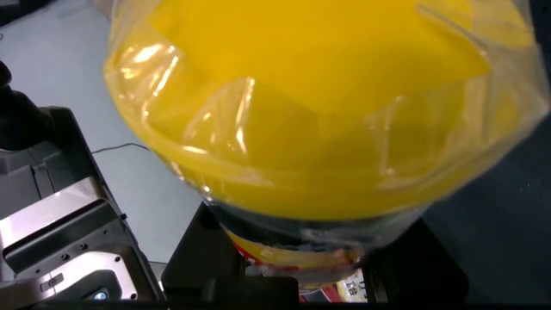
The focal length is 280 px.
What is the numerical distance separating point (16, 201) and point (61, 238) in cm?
9.6

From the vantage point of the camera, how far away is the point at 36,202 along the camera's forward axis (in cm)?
40.8

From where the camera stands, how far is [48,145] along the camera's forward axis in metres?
0.46

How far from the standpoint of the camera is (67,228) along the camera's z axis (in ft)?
1.28

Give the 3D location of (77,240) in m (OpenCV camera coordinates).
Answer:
(-0.270, 0.117, 0.390)

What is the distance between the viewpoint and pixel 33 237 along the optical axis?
0.38 meters

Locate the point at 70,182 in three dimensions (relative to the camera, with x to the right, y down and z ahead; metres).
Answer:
(-0.304, 0.040, 0.425)

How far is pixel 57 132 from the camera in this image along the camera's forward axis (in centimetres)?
46.4

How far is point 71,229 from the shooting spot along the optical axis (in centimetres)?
39.0

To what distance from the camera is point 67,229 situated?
389mm

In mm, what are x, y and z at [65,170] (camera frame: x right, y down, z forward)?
(-320, 21, 435)

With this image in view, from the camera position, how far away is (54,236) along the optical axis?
38.5cm

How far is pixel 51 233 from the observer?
0.38m

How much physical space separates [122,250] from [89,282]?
50 millimetres
